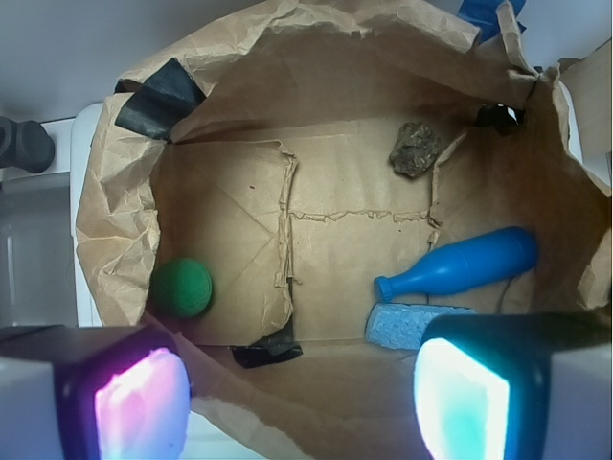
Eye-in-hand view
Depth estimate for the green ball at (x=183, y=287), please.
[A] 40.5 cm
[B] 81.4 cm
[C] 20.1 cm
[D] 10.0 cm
[C] 20.1 cm
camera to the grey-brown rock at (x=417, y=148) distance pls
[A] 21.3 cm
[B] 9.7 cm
[A] 21.3 cm
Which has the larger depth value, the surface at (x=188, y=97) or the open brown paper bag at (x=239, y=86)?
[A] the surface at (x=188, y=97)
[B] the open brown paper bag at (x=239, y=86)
[B] the open brown paper bag at (x=239, y=86)
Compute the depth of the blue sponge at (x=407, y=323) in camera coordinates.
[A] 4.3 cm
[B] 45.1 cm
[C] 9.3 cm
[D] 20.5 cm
[D] 20.5 cm
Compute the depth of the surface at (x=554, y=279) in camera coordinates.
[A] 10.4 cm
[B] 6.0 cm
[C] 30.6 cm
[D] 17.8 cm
[D] 17.8 cm
